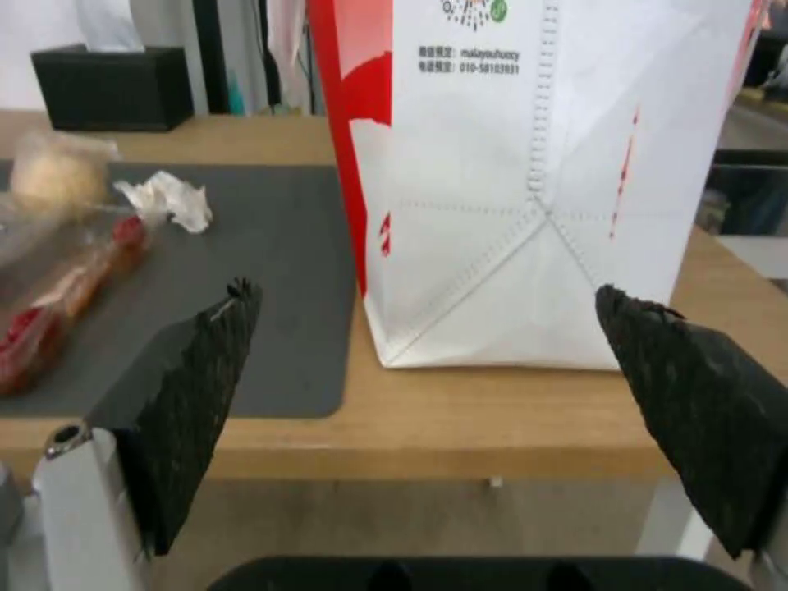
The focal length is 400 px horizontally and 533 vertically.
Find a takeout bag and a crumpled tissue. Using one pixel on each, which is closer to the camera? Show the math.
Takeout bag: pixel (525, 188), depth: about 24.5 cm
Crumpled tissue: pixel (167, 199), depth: about 43.8 cm
Comparison: 24.5 < 43.8
Closer to the camera: takeout bag
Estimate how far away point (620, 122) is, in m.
0.231
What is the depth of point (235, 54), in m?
1.150
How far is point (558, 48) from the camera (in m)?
0.223
